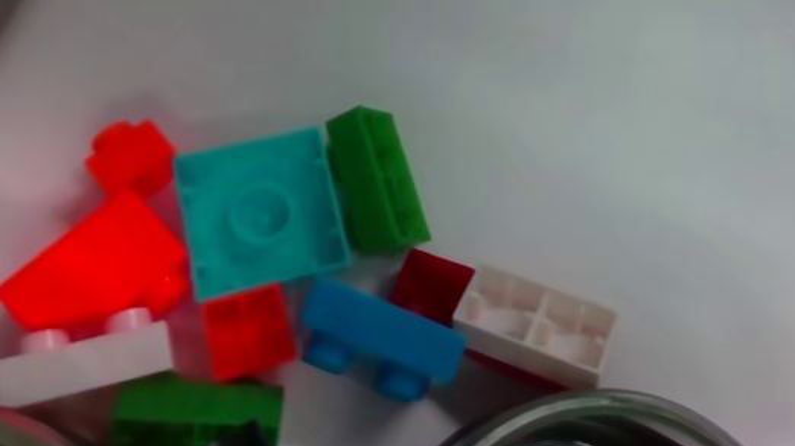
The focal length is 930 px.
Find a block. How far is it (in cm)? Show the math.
Pixel: (262, 218)
Opposite edges: (186, 230), (334, 195)
Size in the image = sqrt((334 - 186)^2 + (230 - 195)^2) = 152 px
Real size: about 3.1 cm
Depth = focal length * real size / size in the image = 930 * 3.1 / 152 = 19.0 cm
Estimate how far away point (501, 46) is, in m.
0.229
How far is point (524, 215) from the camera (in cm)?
21.5
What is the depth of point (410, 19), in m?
0.227
